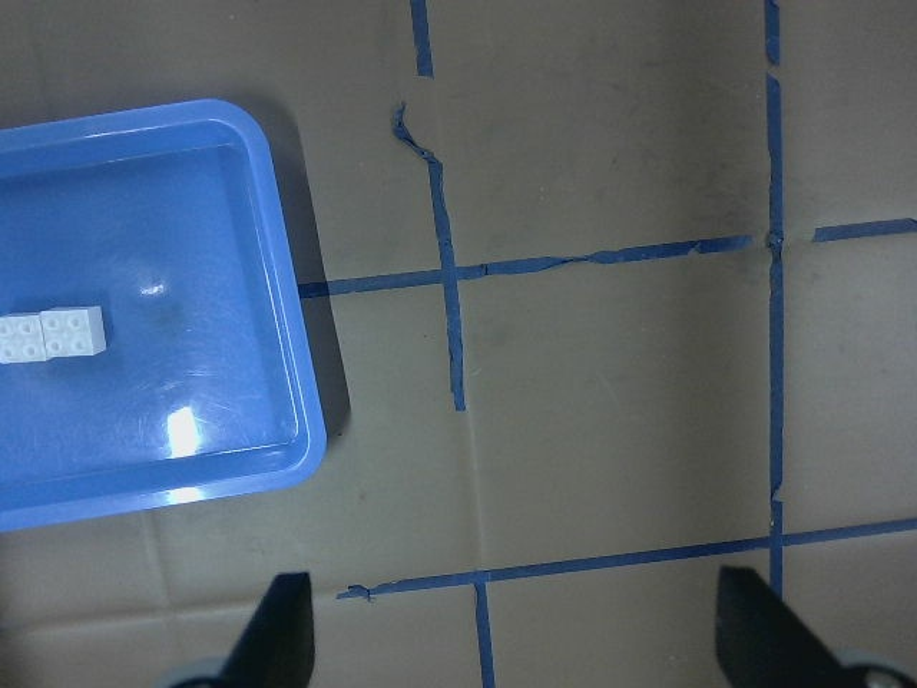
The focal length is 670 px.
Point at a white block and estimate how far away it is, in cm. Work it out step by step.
Pixel: (20, 330)
Endpoints: (23, 314), (23, 361)
Apparent size = 361 - 314 = 47 px
Real size ≈ 3.3 cm
Distance = focal length × real size / apparent size = 670 × 3.3 / 47 = 47.0 cm
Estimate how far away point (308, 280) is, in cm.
47.1
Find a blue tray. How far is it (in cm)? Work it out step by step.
Pixel: (141, 214)
Endpoints: (107, 115), (166, 504)
Apparent size = √((166 - 107)² + (504 - 115)²) = 393 px
Real size ≈ 26.0 cm
Distance = focal length × real size / apparent size = 670 × 26.0 / 393 = 44.3 cm
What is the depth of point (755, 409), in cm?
50.4
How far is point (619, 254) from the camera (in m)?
0.475
